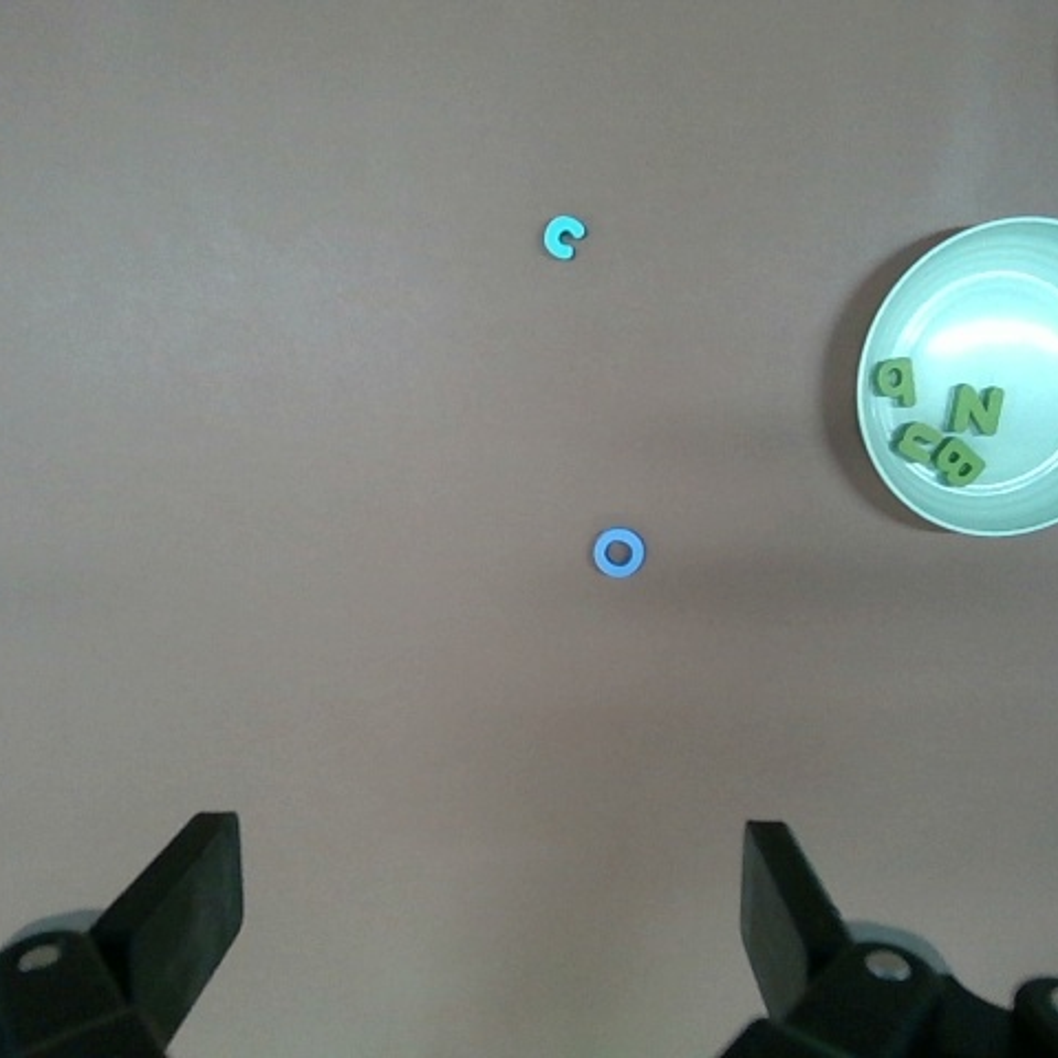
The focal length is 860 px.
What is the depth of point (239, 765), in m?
0.596
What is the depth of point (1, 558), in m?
0.561
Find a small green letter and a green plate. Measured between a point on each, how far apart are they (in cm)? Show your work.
Small green letter: at (895, 384), depth ~ 54.5 cm
Green plate: at (1032, 309), depth ~ 54.4 cm
Difference across the image ~ 10.1 cm
Depth difference = 54.5 - 54.4 = 0.1 cm
Straight-line distance = sqrt(difference across the image**2 + depth difference**2) = sqrt(10.1**2 + 0.1**2) = 10.1 cm
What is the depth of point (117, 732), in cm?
58.8
